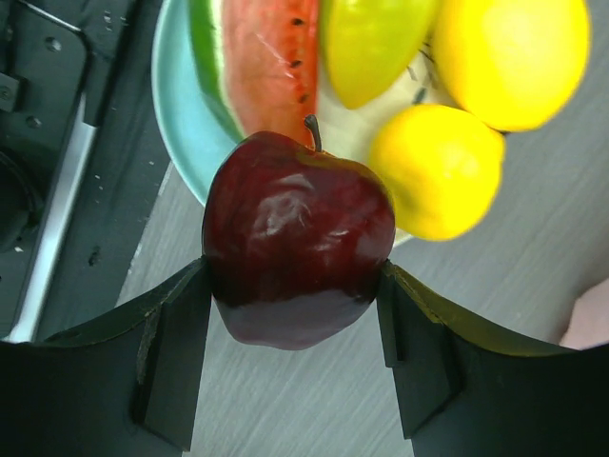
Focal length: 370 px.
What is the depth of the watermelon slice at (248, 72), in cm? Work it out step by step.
Real size ≈ 5.8 cm
Edge pixels: (197, 72), (316, 72)
Size in the image = 316 - 197 = 119 px
Depth = focal length · real size / size in the image = 370 · 5.8 / 119 = 18.0 cm
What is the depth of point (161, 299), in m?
0.102
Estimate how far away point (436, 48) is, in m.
0.186
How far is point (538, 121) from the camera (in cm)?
18.8
